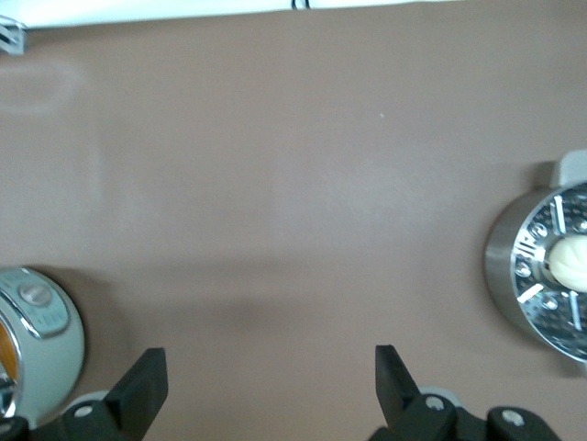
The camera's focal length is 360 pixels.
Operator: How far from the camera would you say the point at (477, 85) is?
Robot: Approx. 20.6in
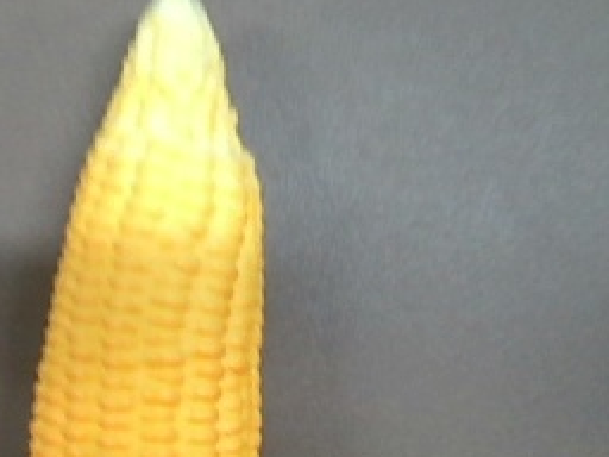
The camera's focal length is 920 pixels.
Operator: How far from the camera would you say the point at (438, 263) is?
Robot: Approx. 8.3in
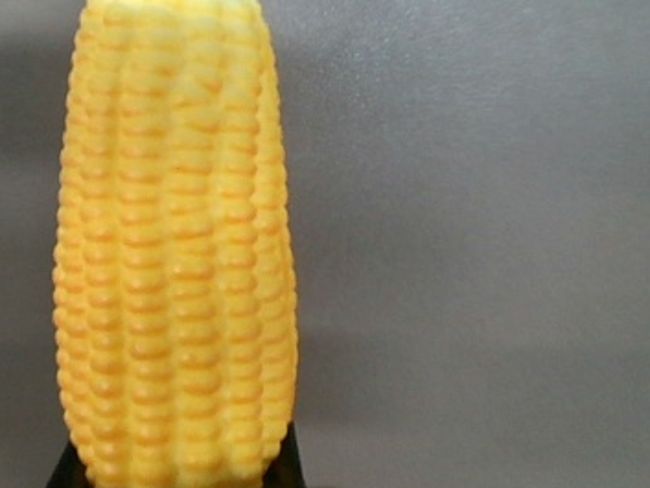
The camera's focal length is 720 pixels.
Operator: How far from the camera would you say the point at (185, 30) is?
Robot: Approx. 4.8in
